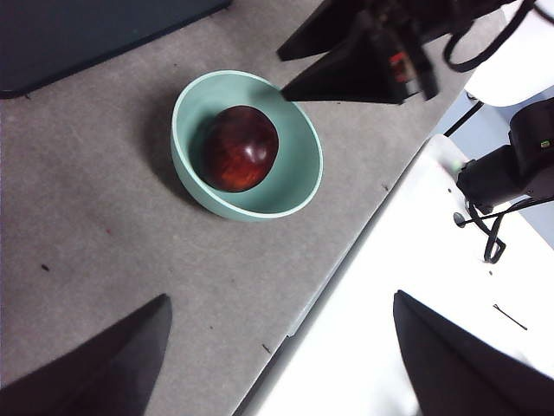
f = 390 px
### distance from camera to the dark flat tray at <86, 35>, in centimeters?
That's 30.8 centimeters.

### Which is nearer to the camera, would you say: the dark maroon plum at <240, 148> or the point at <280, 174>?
The dark maroon plum at <240, 148> is nearer the lens.

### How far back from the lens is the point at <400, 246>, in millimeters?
I'd say 400 millimeters.

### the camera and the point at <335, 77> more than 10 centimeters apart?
yes

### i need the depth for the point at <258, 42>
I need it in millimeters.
Roughly 408 millimeters from the viewpoint.

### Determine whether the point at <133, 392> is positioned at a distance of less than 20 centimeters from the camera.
yes

